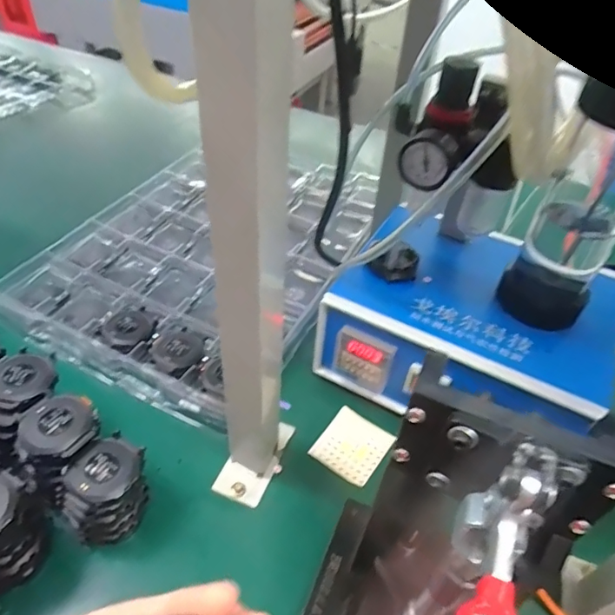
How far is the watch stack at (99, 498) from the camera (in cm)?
36.0
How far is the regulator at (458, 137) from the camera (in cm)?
40.8
